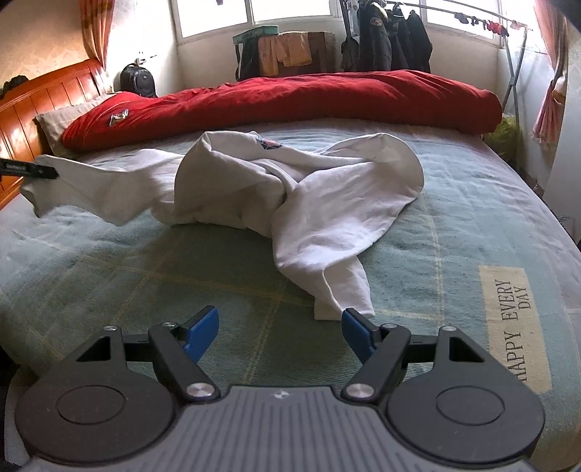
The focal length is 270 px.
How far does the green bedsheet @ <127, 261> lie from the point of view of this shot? 31.4 cm.
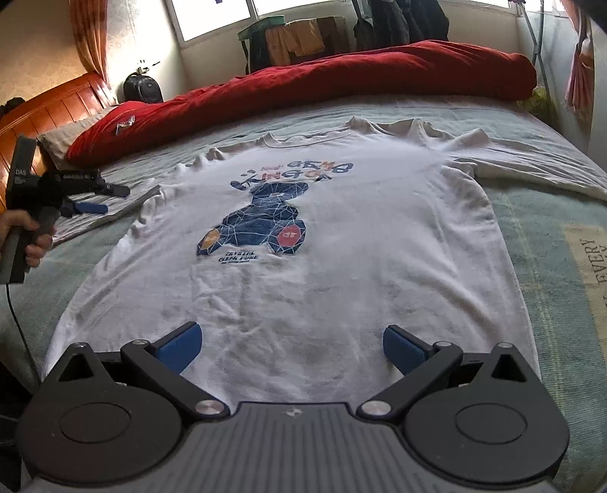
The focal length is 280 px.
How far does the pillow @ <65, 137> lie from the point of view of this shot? 96.8 cm.
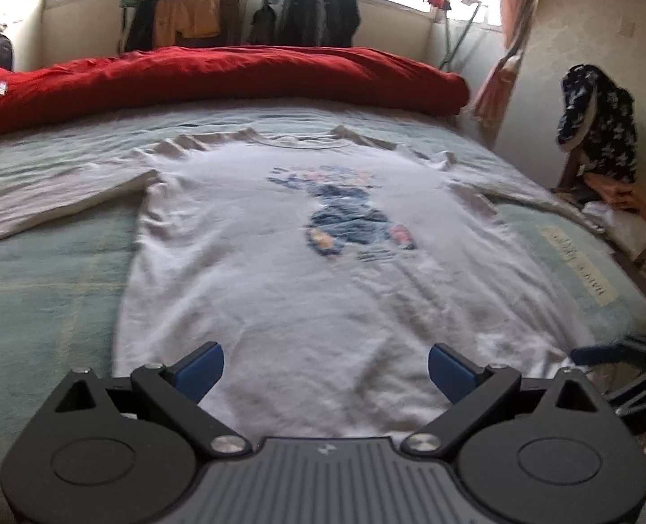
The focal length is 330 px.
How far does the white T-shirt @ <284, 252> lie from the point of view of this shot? 26.7 cm.
